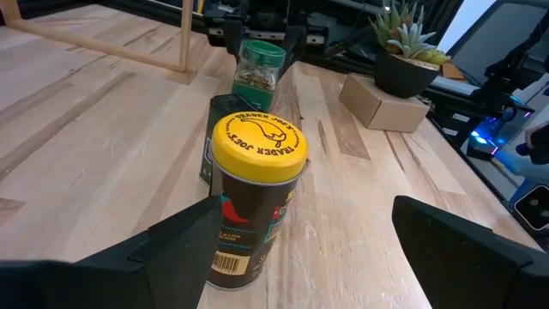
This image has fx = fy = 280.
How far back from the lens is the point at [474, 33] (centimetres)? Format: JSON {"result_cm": 101.7}
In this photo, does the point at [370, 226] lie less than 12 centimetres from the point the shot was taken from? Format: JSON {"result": false}
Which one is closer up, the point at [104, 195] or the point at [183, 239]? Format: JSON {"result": "point at [183, 239]"}
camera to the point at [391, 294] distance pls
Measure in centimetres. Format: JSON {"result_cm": 21.1}
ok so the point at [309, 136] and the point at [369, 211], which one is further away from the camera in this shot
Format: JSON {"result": "point at [309, 136]"}
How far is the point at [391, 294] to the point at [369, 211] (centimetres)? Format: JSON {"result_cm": 8.8}
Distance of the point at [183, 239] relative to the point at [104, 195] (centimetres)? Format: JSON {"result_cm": 18.7}
